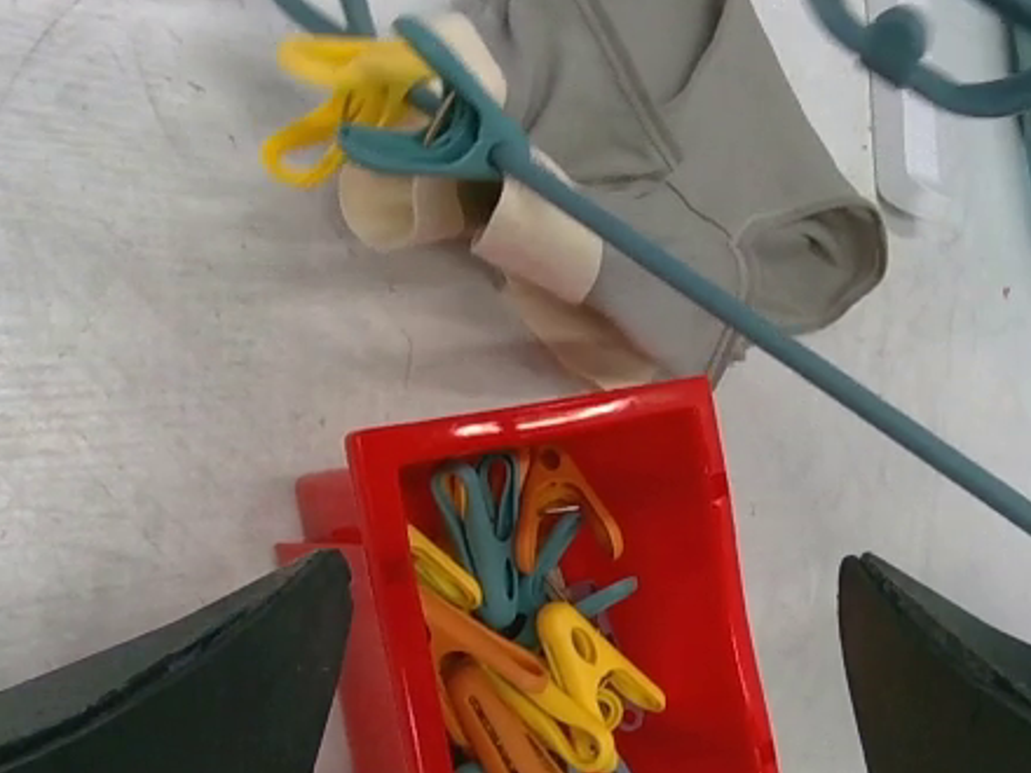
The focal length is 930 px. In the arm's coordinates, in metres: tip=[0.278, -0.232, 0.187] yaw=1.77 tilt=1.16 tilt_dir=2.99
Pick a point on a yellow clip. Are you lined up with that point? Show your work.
Yellow clip: at (582, 659)
Where the gripper would land if it went straight down: (372, 577)
Gap right in the picture ~ 0.084 m
Gap up in the picture ~ -0.023 m
Picture right, in the arm's axes = (cos(yaw), sin(yaw)) = (cos(1.77), sin(1.77)) = (-0.198, 0.980)
Picture up, in the arm's axes = (-sin(yaw), cos(yaw)) = (-0.980, -0.198)
Move = gap right * picture right + gap up * picture up = 0.084 * (-0.198, 0.980) + (-0.023) * (-0.980, -0.198) = (0.006, 0.087) m
New position = tip + move = (0.278, -0.232) + (0.006, 0.087) = (0.284, -0.145) m
Distance to move = sqrt(0.006**2 + 0.087**2) = 0.087 m
Lined up (within 0.02 m)? 0.087 >= 0.02, so no
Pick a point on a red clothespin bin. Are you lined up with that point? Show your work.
Red clothespin bin: at (704, 760)
Where the gripper would land if it went straight down: (372, 577)
Gap right in the picture ~ 0.132 m
Gap up in the picture ~ -0.058 m
Picture right, in the arm's axes = (cos(yaw), sin(yaw)) = (cos(1.77), sin(1.77)) = (-0.198, 0.980)
Picture up, in the arm's axes = (-sin(yaw), cos(yaw)) = (-0.980, -0.198)
Move = gap right * picture right + gap up * picture up = 0.132 * (-0.198, 0.980) + (-0.058) * (-0.980, -0.198) = (0.031, 0.141) m
New position = tip + move = (0.278, -0.232) + (0.031, 0.141) = (0.309, -0.091) m
Distance to move = sqrt(0.031**2 + 0.141**2) = 0.144 m
Lined up (within 0.02 m)? 0.144 >= 0.02, so no
